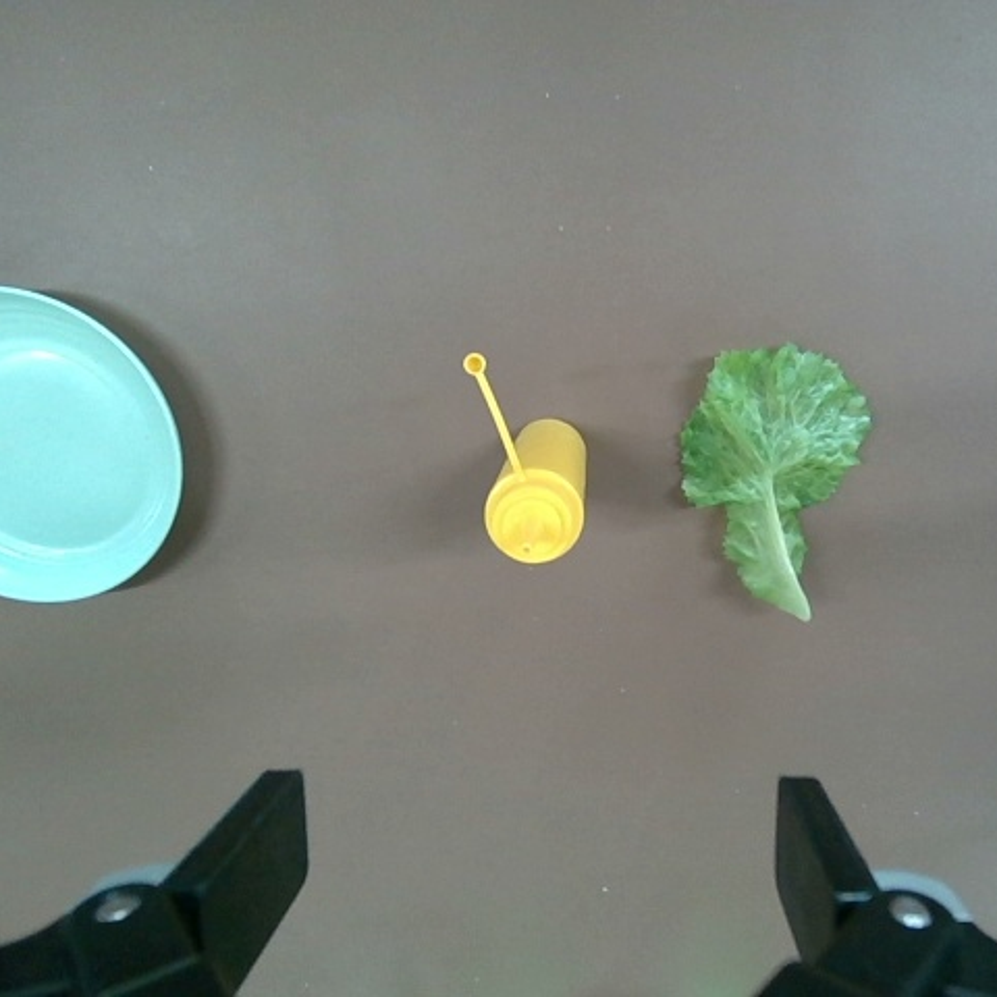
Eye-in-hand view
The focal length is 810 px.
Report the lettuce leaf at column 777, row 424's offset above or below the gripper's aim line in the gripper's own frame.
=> up: 6.8 centimeters
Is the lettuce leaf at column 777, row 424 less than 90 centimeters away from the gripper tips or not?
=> yep
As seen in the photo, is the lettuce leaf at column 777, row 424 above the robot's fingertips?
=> yep
